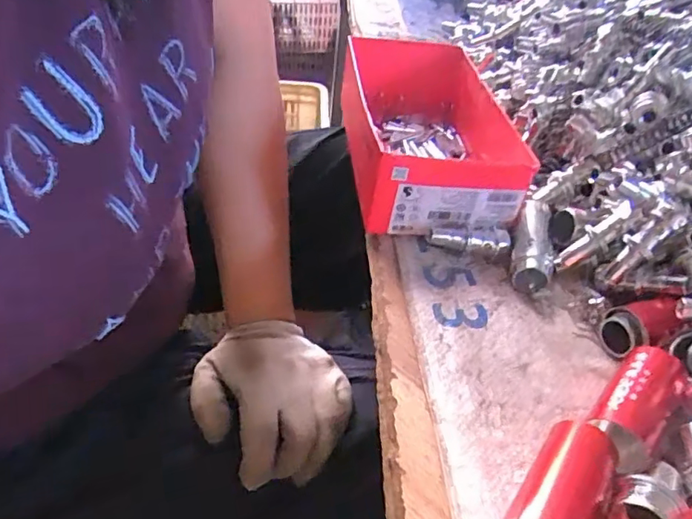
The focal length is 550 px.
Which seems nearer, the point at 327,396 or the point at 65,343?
the point at 65,343

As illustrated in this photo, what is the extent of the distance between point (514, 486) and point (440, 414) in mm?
45

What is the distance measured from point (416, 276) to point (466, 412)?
0.10 m

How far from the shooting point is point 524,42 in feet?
1.62

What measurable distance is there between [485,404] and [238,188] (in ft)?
0.79

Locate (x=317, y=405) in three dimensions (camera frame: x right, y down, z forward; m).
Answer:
(-0.019, 0.099, 0.369)

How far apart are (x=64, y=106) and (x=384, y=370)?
0.19m

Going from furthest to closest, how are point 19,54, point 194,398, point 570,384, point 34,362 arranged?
point 194,398
point 570,384
point 34,362
point 19,54

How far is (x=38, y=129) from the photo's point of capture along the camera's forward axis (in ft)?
0.69

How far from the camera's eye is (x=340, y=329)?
82.0 centimetres

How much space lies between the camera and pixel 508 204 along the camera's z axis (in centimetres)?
35.1

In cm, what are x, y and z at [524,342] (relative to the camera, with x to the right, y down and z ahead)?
(9.8, 4.6, 30.2)

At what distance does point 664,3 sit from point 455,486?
0.43 metres

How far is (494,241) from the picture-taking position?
34.8 centimetres

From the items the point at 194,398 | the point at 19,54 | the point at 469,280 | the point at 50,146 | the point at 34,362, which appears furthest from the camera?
the point at 194,398

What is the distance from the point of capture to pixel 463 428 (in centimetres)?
25.8

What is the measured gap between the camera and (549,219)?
14.31 inches

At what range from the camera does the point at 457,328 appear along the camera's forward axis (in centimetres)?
30.6

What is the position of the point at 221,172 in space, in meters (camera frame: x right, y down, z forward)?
(-0.093, -0.065, 0.410)

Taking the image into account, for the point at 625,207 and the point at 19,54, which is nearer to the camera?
the point at 19,54

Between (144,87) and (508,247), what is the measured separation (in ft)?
0.76

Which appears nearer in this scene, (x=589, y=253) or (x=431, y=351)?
(x=431, y=351)

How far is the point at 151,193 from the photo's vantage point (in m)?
0.28
